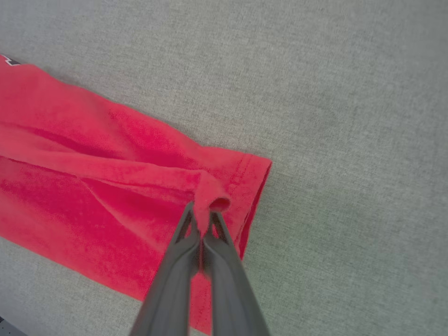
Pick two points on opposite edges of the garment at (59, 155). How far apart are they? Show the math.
Physical size ~ 14.0 cm
Endpoints: (21, 245), (87, 91)
Size in the image = sqrt((87 - 21)**2 + (245 - 91)**2) = 168 px
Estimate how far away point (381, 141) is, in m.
0.158
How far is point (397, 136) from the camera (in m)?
0.156
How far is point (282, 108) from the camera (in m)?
0.171
